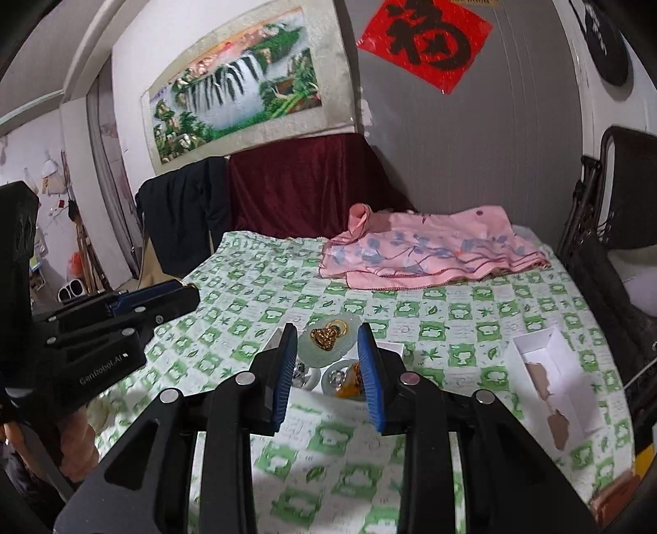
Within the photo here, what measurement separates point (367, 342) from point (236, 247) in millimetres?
733

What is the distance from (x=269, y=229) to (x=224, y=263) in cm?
18.6

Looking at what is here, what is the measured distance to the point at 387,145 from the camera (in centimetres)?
71.5

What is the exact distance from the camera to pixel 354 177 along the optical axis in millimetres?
624

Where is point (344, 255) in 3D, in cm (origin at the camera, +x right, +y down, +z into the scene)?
(4.1, -3.2, 58.3)

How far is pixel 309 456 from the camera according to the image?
22.5 centimetres

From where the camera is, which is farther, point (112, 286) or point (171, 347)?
point (112, 286)

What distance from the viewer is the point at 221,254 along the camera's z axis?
0.747m

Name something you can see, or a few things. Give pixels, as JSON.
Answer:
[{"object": "gold pendant", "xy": [326, 343]}]

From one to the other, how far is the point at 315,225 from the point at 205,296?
0.356 metres

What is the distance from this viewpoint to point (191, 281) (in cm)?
61.7

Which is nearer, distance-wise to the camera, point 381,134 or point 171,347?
point 171,347

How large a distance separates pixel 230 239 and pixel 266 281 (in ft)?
1.062

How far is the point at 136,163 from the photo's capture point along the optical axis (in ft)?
3.897

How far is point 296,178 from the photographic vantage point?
0.665 m

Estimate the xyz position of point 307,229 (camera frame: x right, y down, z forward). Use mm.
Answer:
(-55, -115, 723)

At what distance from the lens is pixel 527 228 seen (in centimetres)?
58.5

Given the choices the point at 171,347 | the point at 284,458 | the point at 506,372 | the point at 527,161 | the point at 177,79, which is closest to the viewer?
the point at 284,458
